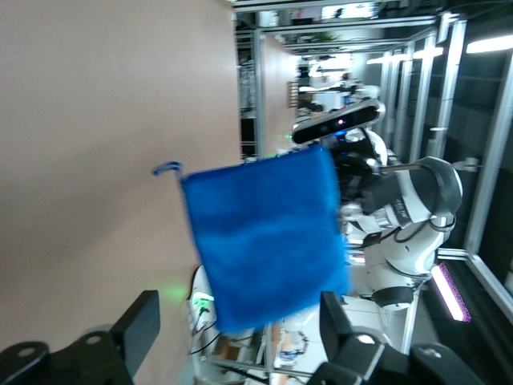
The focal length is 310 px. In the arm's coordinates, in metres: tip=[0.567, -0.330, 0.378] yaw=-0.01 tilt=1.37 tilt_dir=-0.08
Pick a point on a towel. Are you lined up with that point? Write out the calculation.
Towel: pixel (264, 237)
Where the gripper would land if it went straight down: left of the image
Gap right in the image ≈ 0.087 m
Gap up in the image ≈ 0.016 m
Image right, in the arm's axes = (cos(yaw), sin(yaw)) = (cos(-0.01), sin(-0.01)) = (1.000, -0.010)
Image up, in the arm's axes = (-sin(yaw), cos(yaw)) = (0.010, 1.000)
Move = gap right × image right + gap up × image up = 0.087 × (1.000, -0.010) + 0.016 × (0.010, 1.000) = (0.087, 0.015) m
Goal = tip + move = (0.567, -0.330) + (0.087, 0.015) = (0.654, -0.315) m
Distance to move = √(0.087² + 0.015²) = 0.088 m
Lined up (within 0.02 m)? 0.088 ≥ 0.02, so no
